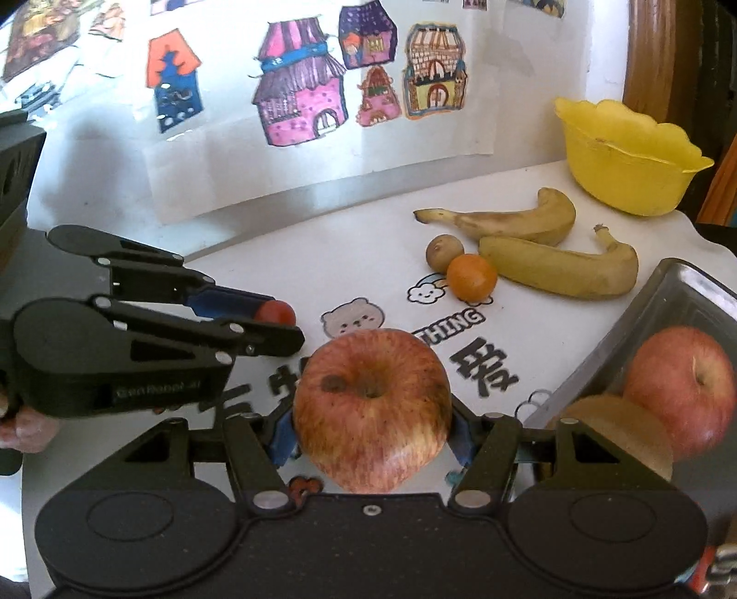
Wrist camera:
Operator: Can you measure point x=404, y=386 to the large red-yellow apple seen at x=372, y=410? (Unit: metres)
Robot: 0.014 metres
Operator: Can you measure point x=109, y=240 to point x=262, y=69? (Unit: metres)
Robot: 0.171 metres
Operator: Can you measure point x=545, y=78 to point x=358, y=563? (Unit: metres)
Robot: 0.515 metres
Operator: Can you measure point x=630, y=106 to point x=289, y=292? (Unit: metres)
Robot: 0.535 metres
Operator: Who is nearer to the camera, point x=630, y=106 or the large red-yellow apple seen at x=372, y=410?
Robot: The large red-yellow apple seen at x=372, y=410
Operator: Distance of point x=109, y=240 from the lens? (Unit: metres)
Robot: 0.149 metres
